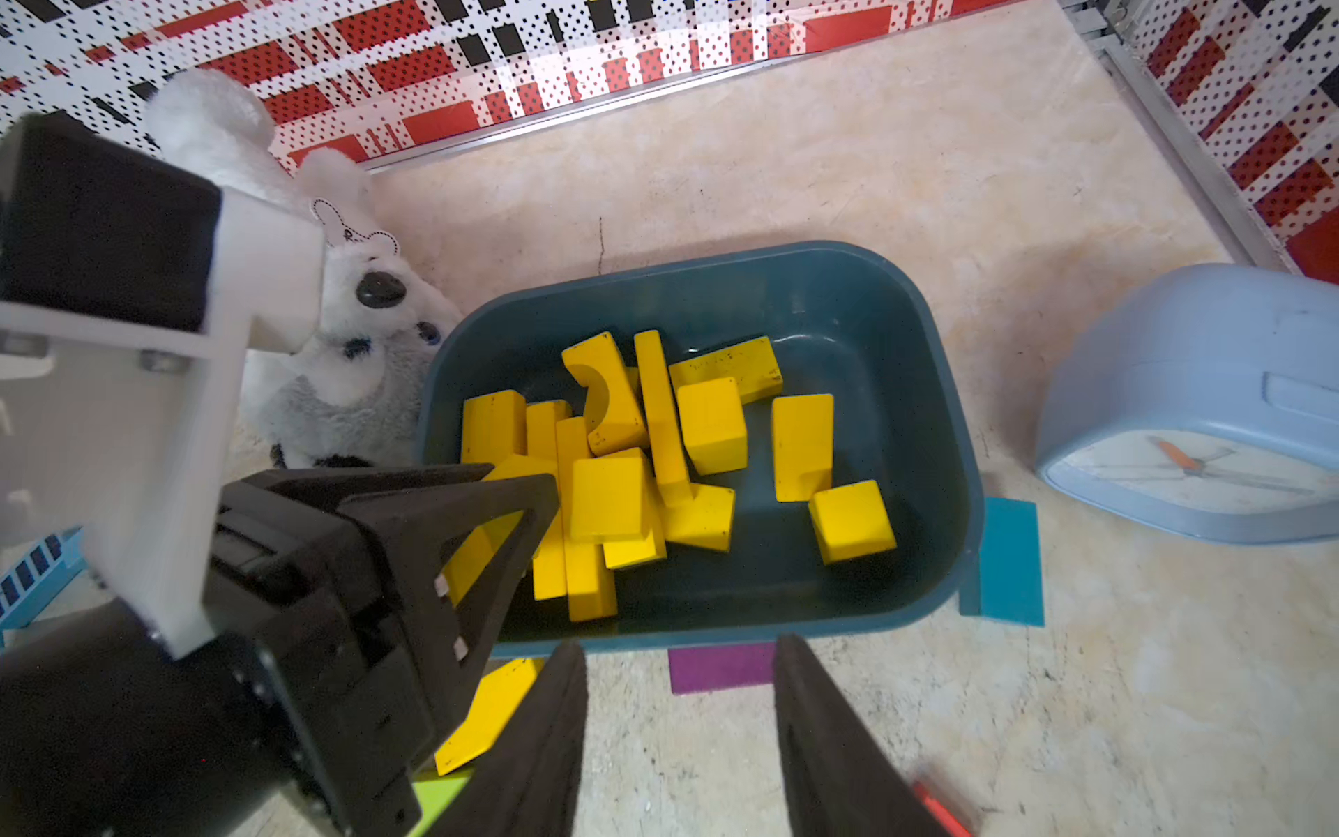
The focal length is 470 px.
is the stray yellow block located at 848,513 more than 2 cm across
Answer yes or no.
Yes.
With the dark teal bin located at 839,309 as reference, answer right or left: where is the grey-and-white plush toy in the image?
Left.
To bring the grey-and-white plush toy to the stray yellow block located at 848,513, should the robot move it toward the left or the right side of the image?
Right.
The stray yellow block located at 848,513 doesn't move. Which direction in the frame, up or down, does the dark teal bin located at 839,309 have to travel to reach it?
Down.
